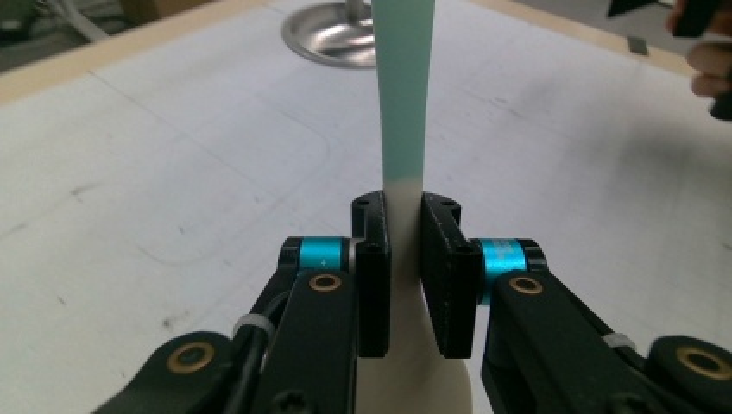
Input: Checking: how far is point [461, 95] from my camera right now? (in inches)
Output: Approximately 13.4in.
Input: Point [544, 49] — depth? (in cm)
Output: 41.6cm from the camera.
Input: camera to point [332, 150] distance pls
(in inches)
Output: 11.0in from the camera.
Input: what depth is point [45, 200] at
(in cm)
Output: 23.1cm or so.
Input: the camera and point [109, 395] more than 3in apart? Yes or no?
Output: Yes.
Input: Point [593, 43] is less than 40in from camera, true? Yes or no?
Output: Yes.
